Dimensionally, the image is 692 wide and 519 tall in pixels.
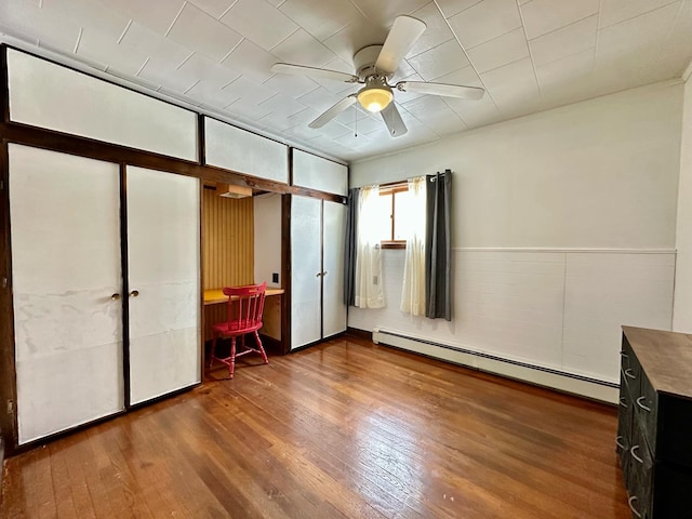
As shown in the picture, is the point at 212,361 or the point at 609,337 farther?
the point at 212,361

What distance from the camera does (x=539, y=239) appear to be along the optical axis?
2900 millimetres

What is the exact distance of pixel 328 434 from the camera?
6.98 ft

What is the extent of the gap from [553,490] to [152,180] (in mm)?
3498

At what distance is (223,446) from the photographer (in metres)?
1.99

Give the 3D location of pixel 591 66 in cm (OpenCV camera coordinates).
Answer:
(179, -140, 213)

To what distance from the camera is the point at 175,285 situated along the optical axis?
266 centimetres

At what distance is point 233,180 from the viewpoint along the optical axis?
3.06 meters

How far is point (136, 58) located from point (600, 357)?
14.3 ft

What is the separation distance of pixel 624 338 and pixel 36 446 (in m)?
3.85

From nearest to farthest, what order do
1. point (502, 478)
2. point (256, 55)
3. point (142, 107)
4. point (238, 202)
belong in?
point (502, 478) → point (256, 55) → point (142, 107) → point (238, 202)

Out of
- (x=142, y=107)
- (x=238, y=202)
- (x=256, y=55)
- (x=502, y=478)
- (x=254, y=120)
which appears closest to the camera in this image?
(x=502, y=478)

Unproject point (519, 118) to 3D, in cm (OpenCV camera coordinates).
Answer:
(176, -143, 298)

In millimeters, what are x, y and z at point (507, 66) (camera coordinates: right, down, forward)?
(1174, -1402, 2133)

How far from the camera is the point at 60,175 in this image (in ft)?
6.66

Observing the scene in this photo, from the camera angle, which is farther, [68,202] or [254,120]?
[254,120]

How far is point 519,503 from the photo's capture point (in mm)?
1546

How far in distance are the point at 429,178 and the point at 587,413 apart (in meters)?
2.70

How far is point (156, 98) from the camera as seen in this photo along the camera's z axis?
2.47 m

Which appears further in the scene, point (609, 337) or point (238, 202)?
point (238, 202)

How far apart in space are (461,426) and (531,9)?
2.72 meters

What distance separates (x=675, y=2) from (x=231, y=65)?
2.64 m

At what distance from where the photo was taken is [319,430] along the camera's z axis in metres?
2.17
